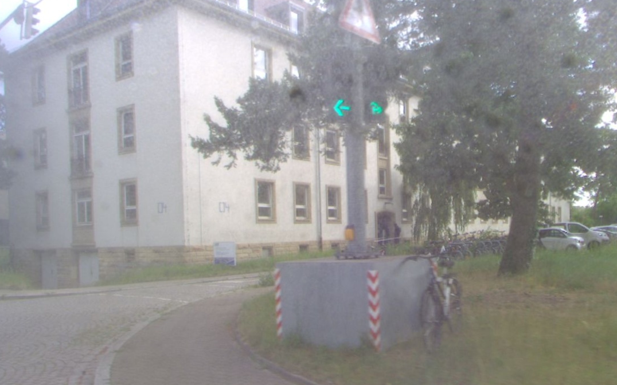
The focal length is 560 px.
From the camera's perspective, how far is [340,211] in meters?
35.1

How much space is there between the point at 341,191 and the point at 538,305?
26.8m

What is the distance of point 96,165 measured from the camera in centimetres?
3082

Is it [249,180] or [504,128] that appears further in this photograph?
[249,180]

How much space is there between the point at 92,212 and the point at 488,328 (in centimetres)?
3104

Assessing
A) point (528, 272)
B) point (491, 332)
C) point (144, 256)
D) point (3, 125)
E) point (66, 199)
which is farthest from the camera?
point (3, 125)

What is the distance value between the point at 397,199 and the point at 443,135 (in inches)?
593

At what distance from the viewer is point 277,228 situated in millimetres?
30685

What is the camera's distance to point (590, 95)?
6.44m

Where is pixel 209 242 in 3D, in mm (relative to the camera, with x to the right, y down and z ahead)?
(-4650, 2296, 27016)

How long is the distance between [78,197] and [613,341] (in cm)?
3097

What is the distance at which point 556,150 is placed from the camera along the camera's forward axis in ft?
33.3

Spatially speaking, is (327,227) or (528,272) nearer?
(528,272)

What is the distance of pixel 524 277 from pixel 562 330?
6.38m

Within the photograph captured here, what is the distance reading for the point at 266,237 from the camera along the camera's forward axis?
30.0m

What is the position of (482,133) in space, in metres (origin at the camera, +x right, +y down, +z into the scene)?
(7.39, -2.41, 23.57)

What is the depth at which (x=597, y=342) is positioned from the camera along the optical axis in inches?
216

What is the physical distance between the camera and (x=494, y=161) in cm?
2670

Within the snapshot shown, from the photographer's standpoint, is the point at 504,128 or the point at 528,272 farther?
the point at 504,128

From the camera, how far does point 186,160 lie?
2635cm

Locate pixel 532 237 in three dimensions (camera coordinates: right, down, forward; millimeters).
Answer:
(5360, 1014, 12964)

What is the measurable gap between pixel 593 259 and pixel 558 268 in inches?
99.1

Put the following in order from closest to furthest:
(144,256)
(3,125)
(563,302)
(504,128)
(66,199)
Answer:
(563,302), (504,128), (144,256), (66,199), (3,125)
